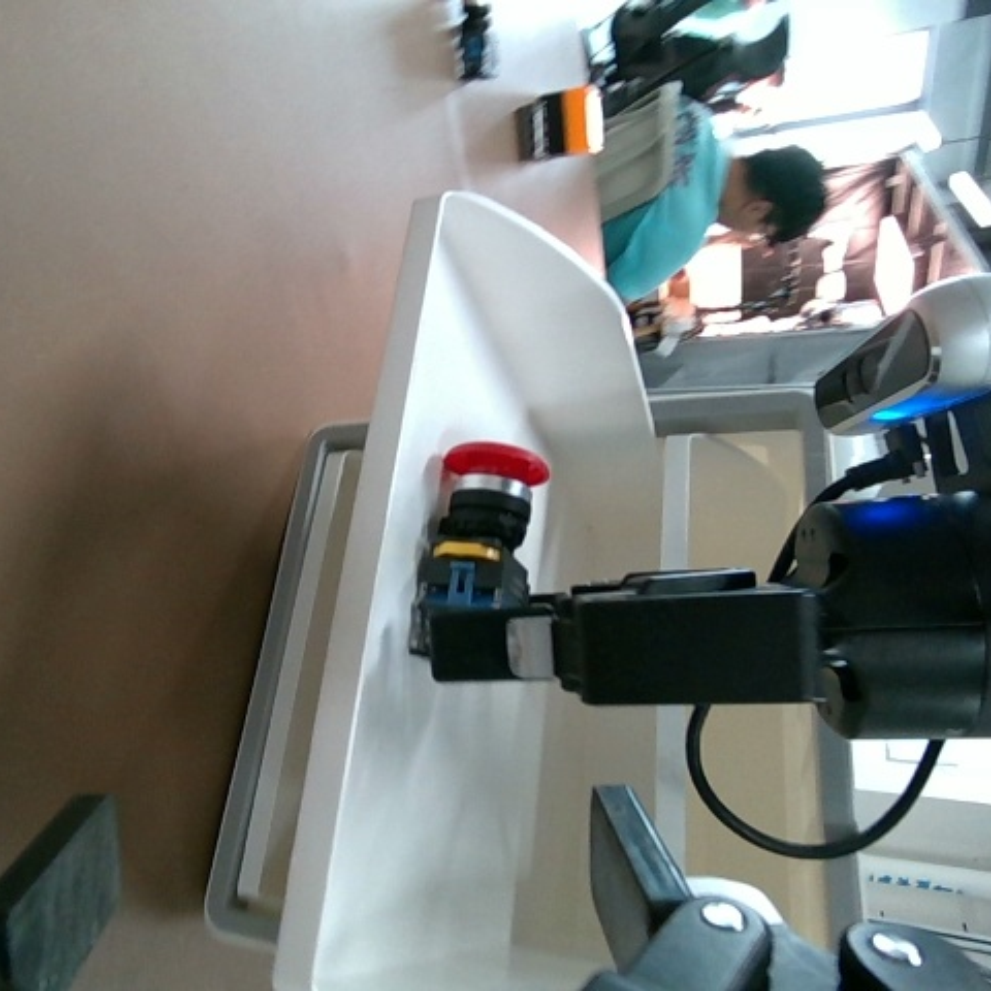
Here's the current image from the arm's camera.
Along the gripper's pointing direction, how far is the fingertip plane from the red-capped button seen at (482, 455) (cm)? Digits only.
12.1
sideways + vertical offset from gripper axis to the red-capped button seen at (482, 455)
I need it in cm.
3.5 to the right / 6.9 up
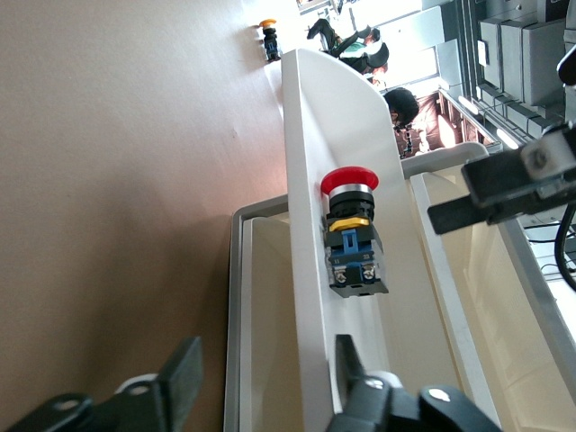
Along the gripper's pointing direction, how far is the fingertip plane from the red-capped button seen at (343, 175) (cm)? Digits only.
6.5
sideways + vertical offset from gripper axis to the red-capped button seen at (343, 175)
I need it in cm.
4.3 to the right / 8.5 up
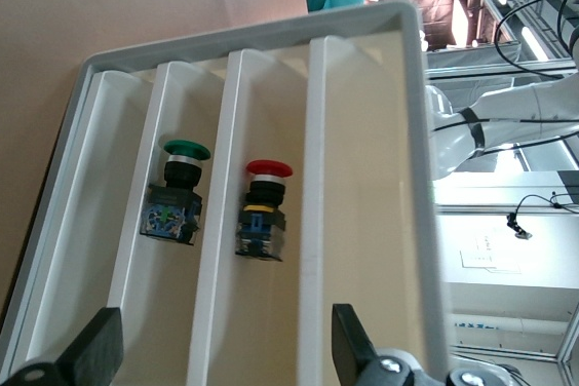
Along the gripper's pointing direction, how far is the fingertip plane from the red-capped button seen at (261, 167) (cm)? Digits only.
15.0
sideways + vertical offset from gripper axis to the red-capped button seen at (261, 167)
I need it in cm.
1.6 to the right / 4.9 up
